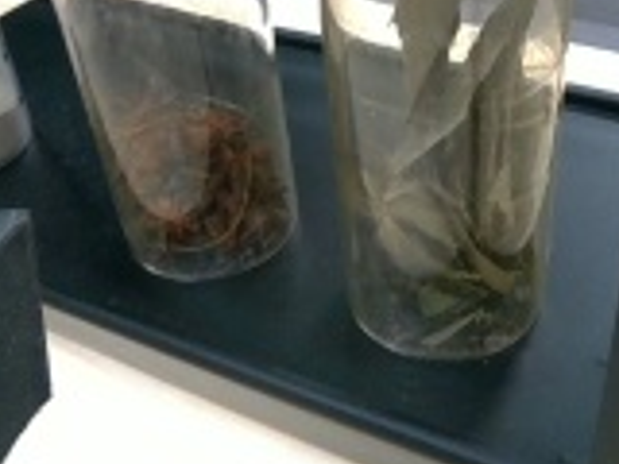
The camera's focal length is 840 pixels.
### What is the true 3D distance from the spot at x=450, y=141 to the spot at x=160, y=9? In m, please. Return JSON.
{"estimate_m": 0.091}

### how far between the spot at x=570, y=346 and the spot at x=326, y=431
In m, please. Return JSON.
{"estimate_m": 0.081}

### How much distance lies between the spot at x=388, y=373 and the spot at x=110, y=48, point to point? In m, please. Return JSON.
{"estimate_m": 0.130}

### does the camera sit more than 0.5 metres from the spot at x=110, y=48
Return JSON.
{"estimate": false}

